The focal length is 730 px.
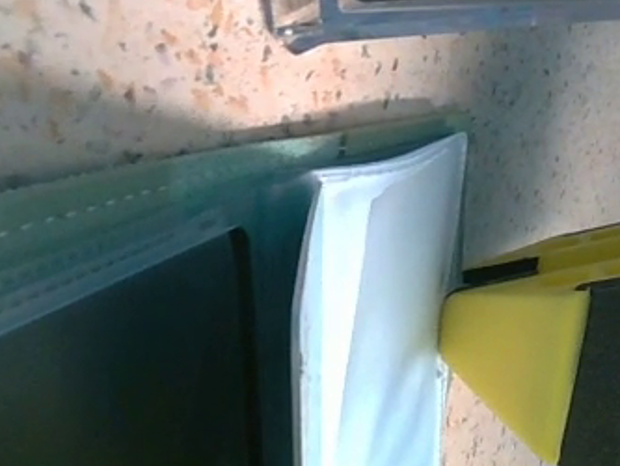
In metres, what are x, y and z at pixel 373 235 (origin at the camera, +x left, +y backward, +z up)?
(-0.011, -0.128, -0.001)

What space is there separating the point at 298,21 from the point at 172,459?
0.223 feet

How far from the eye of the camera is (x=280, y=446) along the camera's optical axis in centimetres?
12.2

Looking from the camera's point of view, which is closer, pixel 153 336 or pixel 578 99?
pixel 153 336

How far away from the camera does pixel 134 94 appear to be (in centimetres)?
8.9

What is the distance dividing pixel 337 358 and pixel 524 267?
0.074 metres

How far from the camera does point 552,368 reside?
143mm

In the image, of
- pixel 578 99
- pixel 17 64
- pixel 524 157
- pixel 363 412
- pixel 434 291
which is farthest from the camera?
pixel 578 99

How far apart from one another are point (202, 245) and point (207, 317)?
1.1 cm

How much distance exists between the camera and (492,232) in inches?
8.15

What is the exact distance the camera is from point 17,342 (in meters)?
0.077

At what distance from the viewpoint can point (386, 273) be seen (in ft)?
0.442

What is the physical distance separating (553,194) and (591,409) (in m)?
0.127

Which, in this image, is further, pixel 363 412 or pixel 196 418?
pixel 363 412

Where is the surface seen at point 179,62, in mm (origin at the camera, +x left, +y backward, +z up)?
(17, -94, 22)

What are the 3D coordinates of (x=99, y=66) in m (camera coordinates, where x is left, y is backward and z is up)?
(0.024, -0.084, 0.019)

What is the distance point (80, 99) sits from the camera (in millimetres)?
82

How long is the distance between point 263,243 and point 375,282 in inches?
1.16

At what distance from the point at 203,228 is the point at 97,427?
0.030 metres

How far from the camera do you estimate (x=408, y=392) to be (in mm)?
154

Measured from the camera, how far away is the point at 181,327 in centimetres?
9.9

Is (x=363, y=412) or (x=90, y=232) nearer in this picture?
(x=90, y=232)

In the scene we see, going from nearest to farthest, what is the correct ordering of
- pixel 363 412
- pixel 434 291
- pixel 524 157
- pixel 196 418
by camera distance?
pixel 196 418 → pixel 363 412 → pixel 434 291 → pixel 524 157
